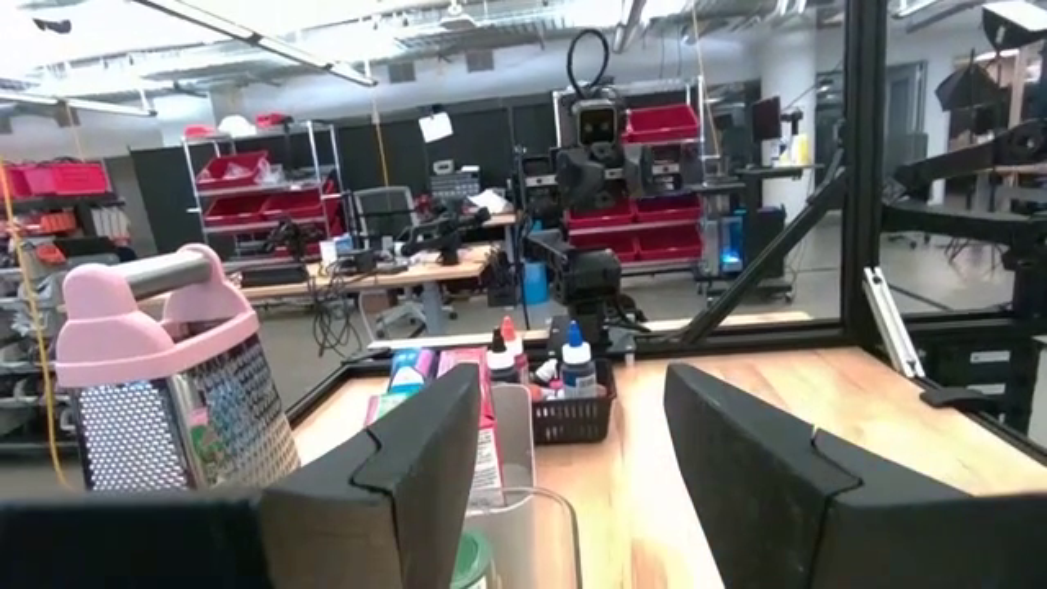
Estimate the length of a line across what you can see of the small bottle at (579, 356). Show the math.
True span: about 6.7 cm
Endpoints: (579, 329), (579, 396)
Apparent span = 396 - 329 = 67 px
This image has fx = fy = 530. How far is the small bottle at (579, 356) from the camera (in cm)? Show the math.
Depth = focal length * true span / apparent span = 530 * 6.7 / 67 = 53.0 cm
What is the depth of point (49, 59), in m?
4.090
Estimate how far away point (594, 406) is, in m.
0.519
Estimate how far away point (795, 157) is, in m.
3.819
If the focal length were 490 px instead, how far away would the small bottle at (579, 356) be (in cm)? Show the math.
Depth = focal length * true span / apparent span = 490 * 6.7 / 67 = 49.0 cm
